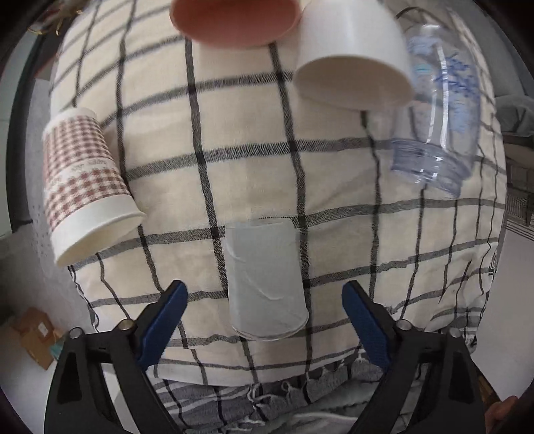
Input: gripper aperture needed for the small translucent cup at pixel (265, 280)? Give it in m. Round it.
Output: 0.04 m
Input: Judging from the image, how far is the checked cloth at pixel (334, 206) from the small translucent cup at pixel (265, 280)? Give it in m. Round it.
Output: 0.07 m
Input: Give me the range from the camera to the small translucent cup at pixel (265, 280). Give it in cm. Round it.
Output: 10 cm
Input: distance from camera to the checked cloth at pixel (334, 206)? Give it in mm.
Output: 135 mm
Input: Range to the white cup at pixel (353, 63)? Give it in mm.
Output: 61 mm
